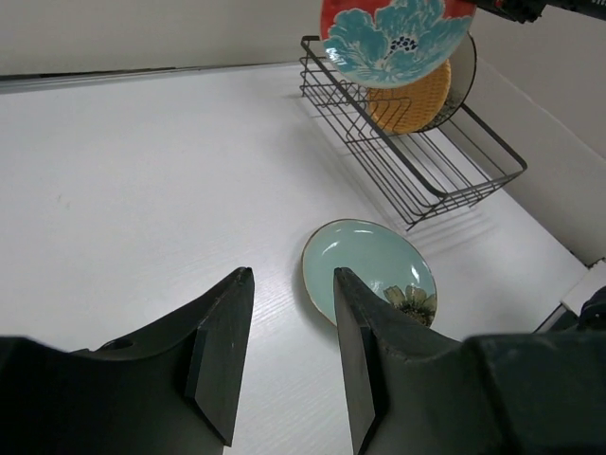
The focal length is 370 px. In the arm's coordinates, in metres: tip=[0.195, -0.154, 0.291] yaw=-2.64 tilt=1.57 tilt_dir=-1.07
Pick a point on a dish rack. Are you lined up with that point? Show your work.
Dish rack: pixel (423, 182)
Going straight down, the gripper lands at: (219, 426)
Error right in the image ≈ 0.230 m
Error up in the image ≈ 0.298 m
Image right, in the arm's axes = (cos(yaw), sin(yaw)) = (cos(-2.64), sin(-2.64)) = (-0.877, -0.481)
Image up, in the arm's axes = (-sin(yaw), cos(yaw)) = (0.481, -0.877)
Move = error right × image right + error up × image up = 0.230 × (-0.877, -0.481) + 0.298 × (0.481, -0.877) = (-0.058, -0.372) m
Target = tip + move = (0.195, -0.154) + (-0.058, -0.372) = (0.137, -0.526) m
Length of the move = √((-0.058)² + (-0.372)²) = 0.376 m
Lined up (within 0.02 m)? 0.376 ≥ 0.02, so no
